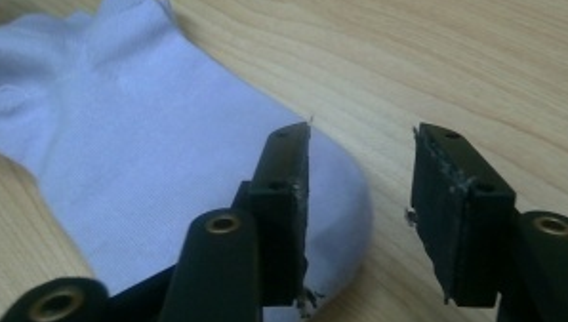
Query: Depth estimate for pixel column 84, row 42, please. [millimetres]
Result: I'd say 189 mm.
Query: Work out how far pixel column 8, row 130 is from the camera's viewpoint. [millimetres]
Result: Somewhere near 183 mm.
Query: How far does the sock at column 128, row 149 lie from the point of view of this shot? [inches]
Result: Maybe 6.6 in.
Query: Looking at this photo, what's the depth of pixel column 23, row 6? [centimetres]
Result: 23.3 cm, roughly.
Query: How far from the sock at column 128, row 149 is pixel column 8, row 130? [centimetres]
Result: Just about 5.7 cm.
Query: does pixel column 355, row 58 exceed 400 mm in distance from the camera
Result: nope
